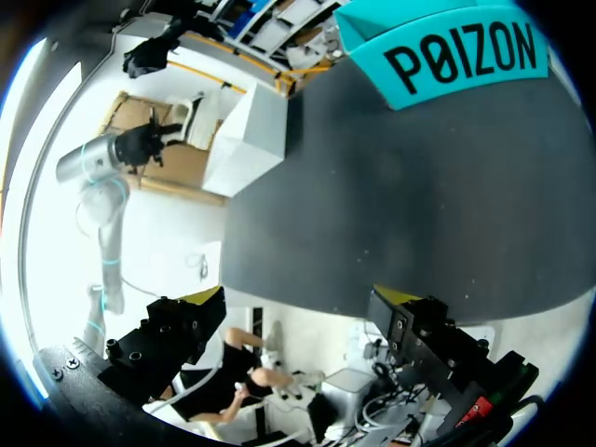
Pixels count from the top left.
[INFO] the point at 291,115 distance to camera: 23.1 in.
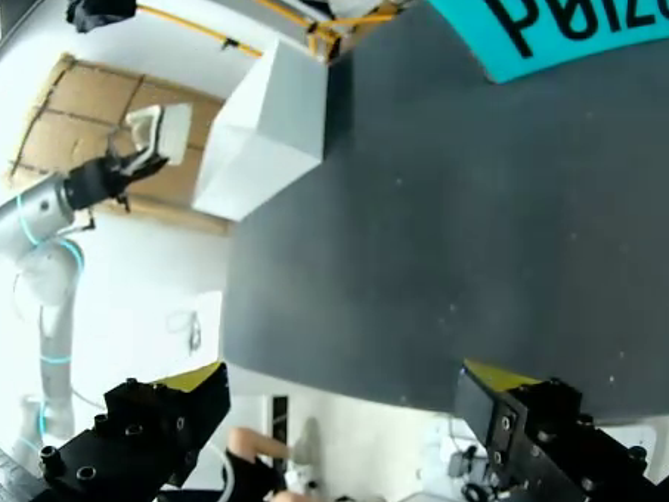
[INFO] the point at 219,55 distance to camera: 65.7 in.
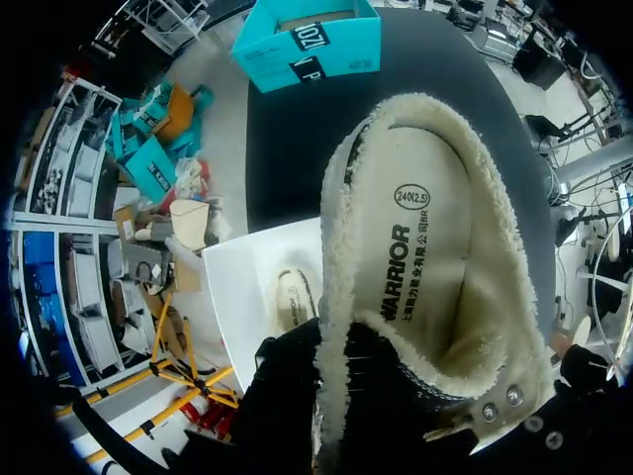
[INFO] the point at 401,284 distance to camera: 4.7 in.
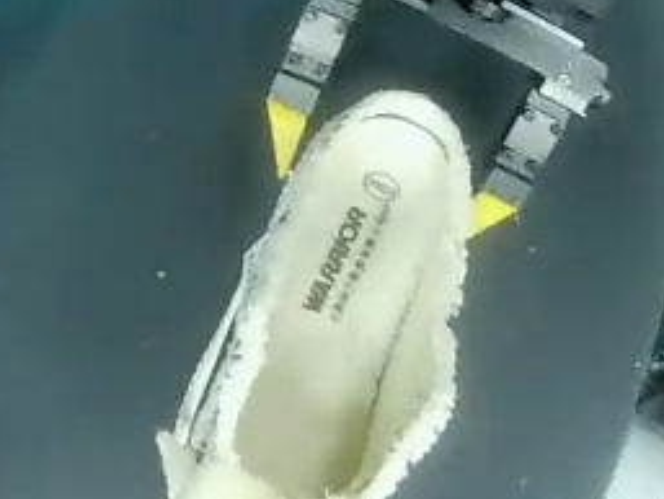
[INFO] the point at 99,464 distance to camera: 10.6 in.
